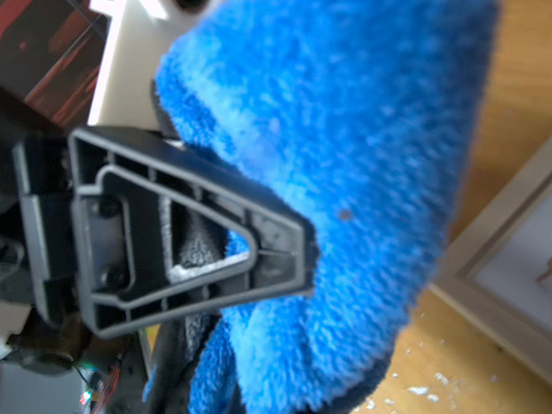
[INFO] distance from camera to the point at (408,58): 4.7 centimetres
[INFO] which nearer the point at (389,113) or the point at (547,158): The point at (389,113)
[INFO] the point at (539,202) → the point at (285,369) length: 29.1 centimetres
